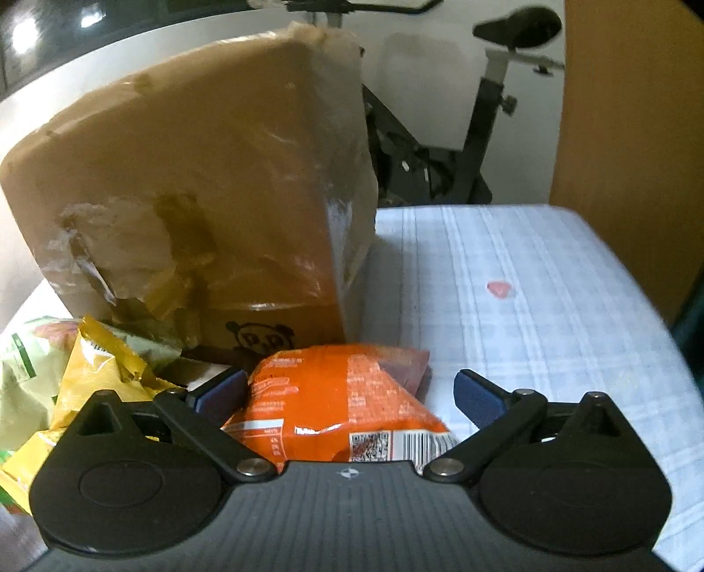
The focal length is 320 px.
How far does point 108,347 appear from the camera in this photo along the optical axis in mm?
141

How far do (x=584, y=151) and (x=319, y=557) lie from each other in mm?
547

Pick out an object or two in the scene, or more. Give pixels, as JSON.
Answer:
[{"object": "yellow bag", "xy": [101, 365]}]

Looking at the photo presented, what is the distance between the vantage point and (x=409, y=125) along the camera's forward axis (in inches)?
47.18

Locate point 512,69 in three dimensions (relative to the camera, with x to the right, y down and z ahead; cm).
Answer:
(51.7, -70.5, 77.3)

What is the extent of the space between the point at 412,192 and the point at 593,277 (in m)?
0.688

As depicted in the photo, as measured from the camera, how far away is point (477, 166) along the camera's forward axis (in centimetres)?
85.0

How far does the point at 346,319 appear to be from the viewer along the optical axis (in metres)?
0.186

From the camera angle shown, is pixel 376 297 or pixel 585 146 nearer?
pixel 376 297

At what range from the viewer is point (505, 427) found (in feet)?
0.225

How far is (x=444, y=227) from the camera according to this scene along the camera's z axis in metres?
0.373

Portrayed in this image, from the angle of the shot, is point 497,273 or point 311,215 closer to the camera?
point 311,215

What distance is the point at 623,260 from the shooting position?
39.6 centimetres

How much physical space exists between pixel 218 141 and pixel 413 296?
216 millimetres

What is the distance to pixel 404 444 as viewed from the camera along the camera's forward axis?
0.339 ft

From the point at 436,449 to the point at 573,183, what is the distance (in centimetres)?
49.7

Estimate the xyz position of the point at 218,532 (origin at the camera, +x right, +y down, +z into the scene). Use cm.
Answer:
(-2.0, 3.7, 3.7)
